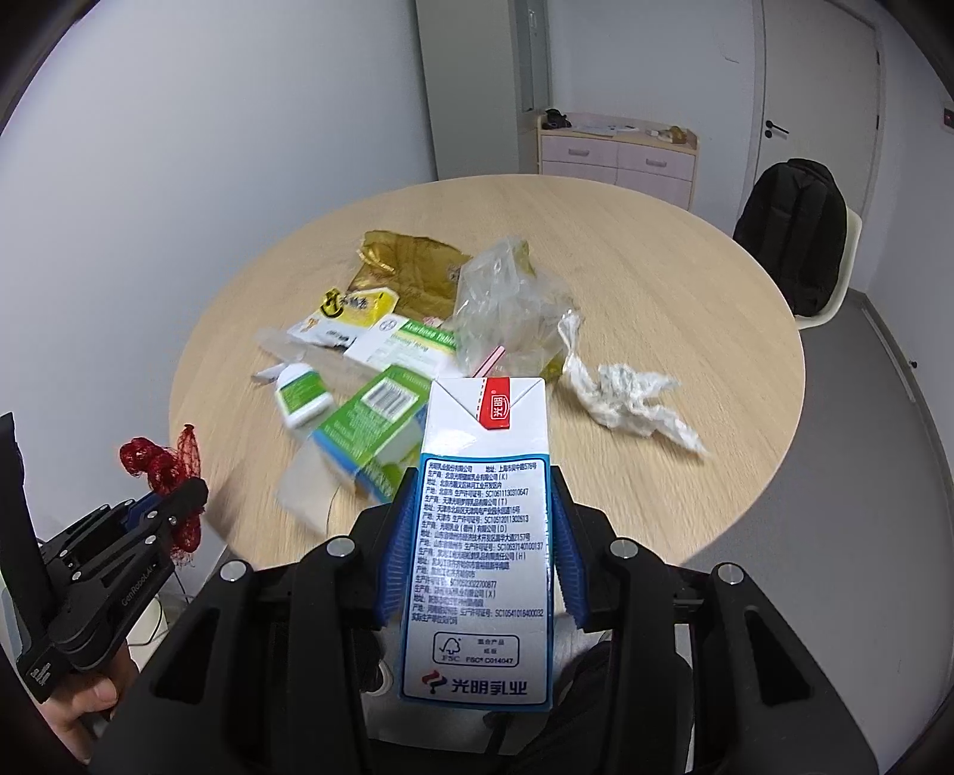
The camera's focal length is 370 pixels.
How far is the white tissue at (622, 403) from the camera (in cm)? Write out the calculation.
Physical size: about 4.3 cm
Edges: (607, 427), (643, 372)
Apparent size = sqrt((643 - 607)^2 + (427 - 372)^2) = 66 px
Distance from the camera = focal length * physical size / apparent size = 370 * 4.3 / 66 = 24.1 cm
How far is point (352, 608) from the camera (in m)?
0.061
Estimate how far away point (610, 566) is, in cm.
7.0
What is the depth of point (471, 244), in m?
0.454
